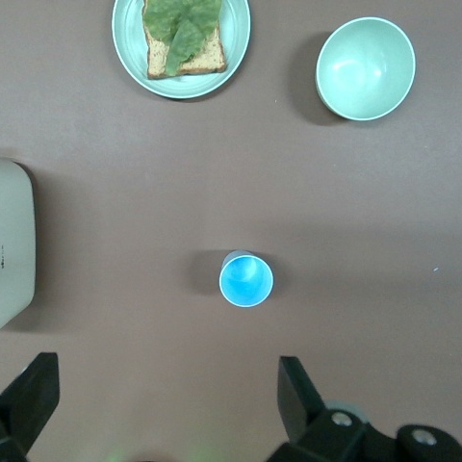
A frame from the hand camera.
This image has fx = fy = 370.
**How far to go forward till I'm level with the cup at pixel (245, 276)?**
43.6 cm

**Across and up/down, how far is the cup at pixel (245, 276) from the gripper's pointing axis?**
9.5 cm to the right / 4.3 cm down

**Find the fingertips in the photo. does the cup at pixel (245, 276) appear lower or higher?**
higher

